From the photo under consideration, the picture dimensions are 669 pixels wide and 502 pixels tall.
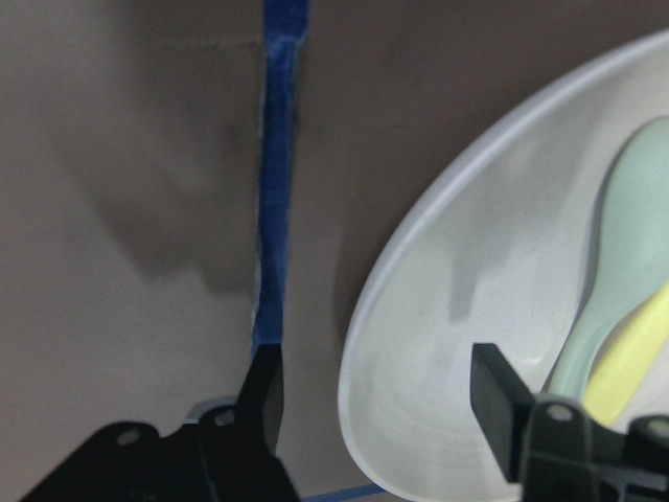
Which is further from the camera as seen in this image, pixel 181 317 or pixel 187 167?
pixel 181 317

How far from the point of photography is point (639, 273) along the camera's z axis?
0.167 metres

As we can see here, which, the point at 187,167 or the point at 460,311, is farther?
the point at 460,311

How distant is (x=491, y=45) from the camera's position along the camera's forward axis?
0.129 meters

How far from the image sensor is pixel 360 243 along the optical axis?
15.4 centimetres

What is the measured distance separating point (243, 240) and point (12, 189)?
2.25 inches

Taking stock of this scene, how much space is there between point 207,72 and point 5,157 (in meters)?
0.050

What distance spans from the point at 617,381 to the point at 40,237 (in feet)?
0.721

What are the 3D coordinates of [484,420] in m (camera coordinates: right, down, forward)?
(0.040, 0.048, 0.137)

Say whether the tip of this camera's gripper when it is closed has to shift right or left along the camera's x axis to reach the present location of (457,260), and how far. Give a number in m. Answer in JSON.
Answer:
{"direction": "right", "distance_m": 0.025}

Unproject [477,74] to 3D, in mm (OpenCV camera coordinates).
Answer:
(36, -47, 133)

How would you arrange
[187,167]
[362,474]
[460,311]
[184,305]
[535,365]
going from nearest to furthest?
1. [187,167]
2. [184,305]
3. [460,311]
4. [535,365]
5. [362,474]

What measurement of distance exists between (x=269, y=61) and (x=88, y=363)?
10.7cm

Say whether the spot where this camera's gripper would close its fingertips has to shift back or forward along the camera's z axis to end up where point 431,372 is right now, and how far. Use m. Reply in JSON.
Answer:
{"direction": "forward", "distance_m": 0.026}

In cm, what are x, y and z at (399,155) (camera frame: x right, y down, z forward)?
(1.6, -2.7, 14.0)

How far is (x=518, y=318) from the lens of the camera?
185mm

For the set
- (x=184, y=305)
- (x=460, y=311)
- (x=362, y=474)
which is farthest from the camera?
(x=362, y=474)

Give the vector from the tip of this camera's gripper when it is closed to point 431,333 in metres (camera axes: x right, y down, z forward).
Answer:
(0.020, -0.009, 0.014)

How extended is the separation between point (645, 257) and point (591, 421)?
81 mm

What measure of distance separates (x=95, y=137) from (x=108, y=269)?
0.125 ft

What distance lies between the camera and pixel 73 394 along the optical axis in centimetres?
15.7

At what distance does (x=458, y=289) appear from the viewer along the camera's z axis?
6.50 inches

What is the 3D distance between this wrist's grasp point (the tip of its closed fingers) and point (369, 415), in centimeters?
2.3

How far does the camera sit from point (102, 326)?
0.145 meters

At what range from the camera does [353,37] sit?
118 mm

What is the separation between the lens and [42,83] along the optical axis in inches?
4.16

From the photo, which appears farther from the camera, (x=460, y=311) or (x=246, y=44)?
(x=460, y=311)
